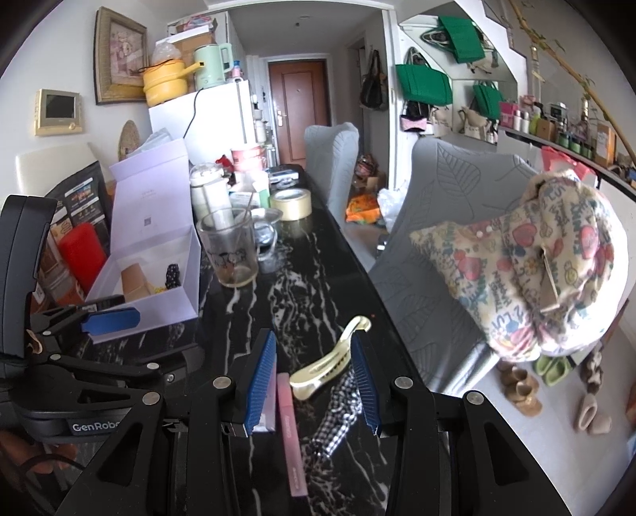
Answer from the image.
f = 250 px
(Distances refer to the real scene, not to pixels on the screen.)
- distance the point at (142,157) to the point at (278,375): 0.608 meters
- farther from viewpoint the point at (458,342) vs the point at (159,268): The point at (159,268)
- the point at (187,139) camera range: 0.917 meters
- real distance the point at (458,342) to the point at (288,177): 0.754 meters
- the point at (278,375) or the point at (142,157) in front: The point at (278,375)
- depth reading for the point at (288,177): 0.841 meters
- viewer distance to the point at (412,74): 1.241 meters
